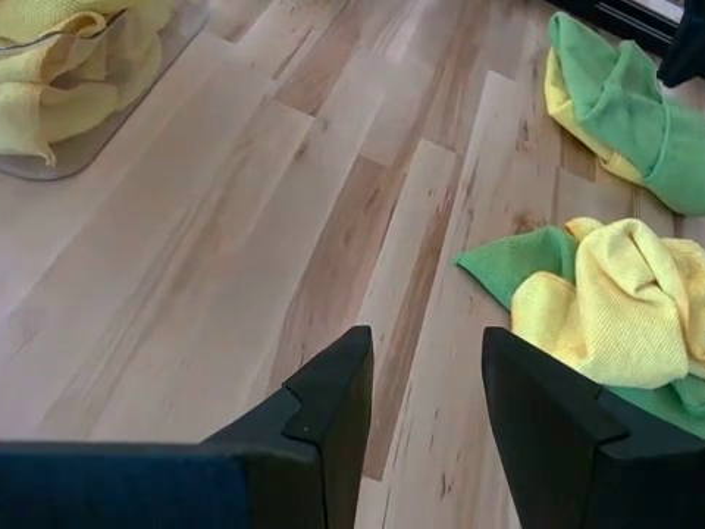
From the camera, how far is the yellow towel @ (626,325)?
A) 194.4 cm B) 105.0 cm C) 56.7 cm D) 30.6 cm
D) 30.6 cm
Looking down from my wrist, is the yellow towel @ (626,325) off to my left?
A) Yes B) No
B) No
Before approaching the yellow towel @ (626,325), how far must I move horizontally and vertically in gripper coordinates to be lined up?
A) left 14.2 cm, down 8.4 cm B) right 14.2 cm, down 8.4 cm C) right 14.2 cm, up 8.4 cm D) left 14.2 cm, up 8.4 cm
B) right 14.2 cm, down 8.4 cm
